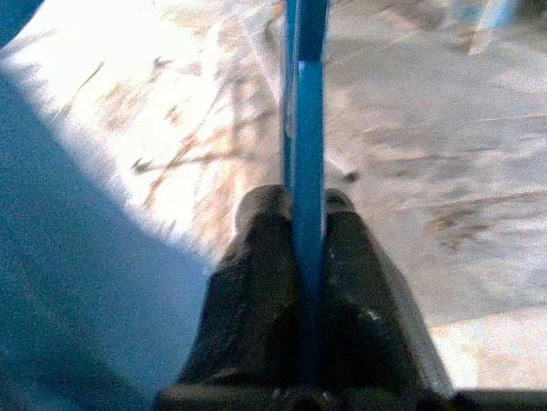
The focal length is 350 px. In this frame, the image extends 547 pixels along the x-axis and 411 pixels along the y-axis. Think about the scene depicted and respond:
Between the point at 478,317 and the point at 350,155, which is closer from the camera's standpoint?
the point at 478,317

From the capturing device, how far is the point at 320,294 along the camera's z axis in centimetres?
6.3

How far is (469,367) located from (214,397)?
84.8 centimetres

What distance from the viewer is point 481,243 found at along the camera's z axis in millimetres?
912

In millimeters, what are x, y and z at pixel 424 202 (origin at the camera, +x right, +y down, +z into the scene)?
(413, -7, 968)

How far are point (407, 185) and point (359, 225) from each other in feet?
3.26

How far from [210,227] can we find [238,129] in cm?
34.5

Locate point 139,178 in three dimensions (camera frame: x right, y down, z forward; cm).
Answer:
(-35.6, -7.1, 93.5)

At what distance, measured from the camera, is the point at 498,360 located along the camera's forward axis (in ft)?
2.46

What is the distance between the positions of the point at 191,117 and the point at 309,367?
1087mm

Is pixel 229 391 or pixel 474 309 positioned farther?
pixel 474 309

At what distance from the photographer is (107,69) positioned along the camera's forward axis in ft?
3.83

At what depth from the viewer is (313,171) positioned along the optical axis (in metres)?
0.07

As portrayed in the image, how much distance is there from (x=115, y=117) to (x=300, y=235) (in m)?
1.12

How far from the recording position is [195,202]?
2.987ft

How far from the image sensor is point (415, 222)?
92.6 centimetres

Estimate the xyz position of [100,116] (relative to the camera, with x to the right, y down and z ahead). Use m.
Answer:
(-0.515, -0.263, 1.044)

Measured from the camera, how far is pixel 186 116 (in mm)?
1077

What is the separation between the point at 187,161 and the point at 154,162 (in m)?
0.09

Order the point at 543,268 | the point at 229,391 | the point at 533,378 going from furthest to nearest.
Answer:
the point at 543,268 > the point at 533,378 > the point at 229,391

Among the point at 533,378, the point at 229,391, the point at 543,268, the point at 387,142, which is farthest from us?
the point at 387,142

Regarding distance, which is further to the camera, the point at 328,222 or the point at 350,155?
the point at 350,155

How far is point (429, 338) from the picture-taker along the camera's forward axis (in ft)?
0.22
